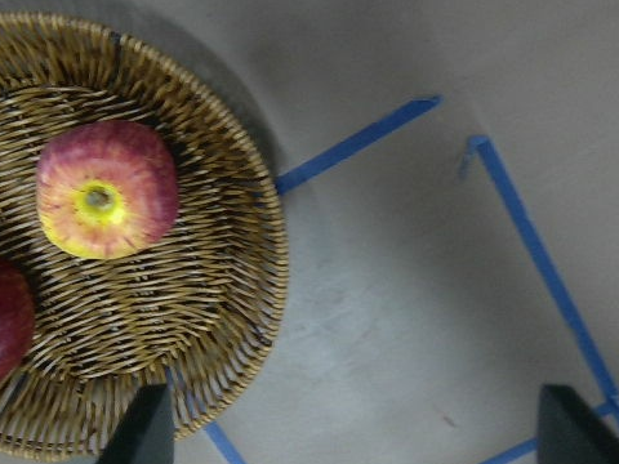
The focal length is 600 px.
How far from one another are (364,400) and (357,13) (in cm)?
24.4

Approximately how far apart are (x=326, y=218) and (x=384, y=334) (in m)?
0.09

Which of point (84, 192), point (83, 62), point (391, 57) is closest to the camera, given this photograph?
point (84, 192)

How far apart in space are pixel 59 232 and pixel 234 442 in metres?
0.20

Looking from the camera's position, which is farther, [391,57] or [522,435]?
[522,435]

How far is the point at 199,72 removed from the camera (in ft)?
1.08

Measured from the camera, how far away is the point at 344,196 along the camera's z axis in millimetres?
357

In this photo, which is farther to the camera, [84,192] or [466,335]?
[466,335]

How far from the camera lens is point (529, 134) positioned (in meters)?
0.35

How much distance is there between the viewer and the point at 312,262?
1.216 ft

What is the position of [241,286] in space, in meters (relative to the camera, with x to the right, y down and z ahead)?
(-0.040, 0.032, 0.358)

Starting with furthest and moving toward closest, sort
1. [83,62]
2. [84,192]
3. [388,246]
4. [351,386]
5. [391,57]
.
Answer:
1. [351,386]
2. [388,246]
3. [391,57]
4. [83,62]
5. [84,192]

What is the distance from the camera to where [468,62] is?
0.33 m

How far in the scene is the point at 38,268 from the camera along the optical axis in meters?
0.36

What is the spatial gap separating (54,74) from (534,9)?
26.3 cm

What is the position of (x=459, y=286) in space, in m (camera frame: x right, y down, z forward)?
(0.094, 0.034, 0.380)

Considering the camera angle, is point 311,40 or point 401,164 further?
point 401,164

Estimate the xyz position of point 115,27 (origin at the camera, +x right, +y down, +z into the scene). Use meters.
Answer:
(-0.105, -0.111, 0.320)

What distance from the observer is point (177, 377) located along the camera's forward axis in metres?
0.37

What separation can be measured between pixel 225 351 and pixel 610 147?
0.26m

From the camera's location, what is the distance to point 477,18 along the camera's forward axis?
1.068ft

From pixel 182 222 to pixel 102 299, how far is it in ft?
0.23

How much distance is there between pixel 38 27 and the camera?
0.946 ft
